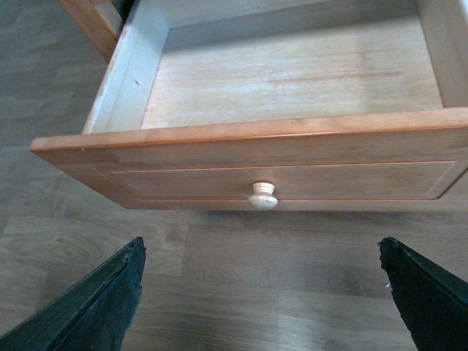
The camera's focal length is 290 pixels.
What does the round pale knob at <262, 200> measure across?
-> 1.9 centimetres
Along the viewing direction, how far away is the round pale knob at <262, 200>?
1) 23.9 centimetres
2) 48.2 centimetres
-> 1) 23.9 centimetres
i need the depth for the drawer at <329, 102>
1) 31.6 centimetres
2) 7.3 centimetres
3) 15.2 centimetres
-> 1) 31.6 centimetres
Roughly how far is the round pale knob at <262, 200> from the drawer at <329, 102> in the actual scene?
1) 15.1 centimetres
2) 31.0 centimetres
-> 1) 15.1 centimetres
